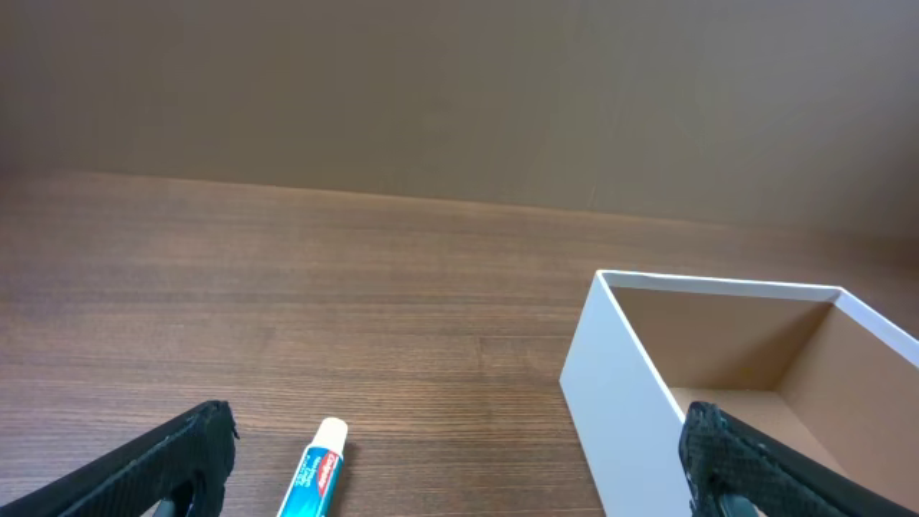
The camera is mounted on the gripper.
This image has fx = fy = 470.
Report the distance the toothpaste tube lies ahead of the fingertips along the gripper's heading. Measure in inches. 3.9in
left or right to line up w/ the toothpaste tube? Left
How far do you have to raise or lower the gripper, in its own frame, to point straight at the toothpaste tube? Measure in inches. 5.4in down
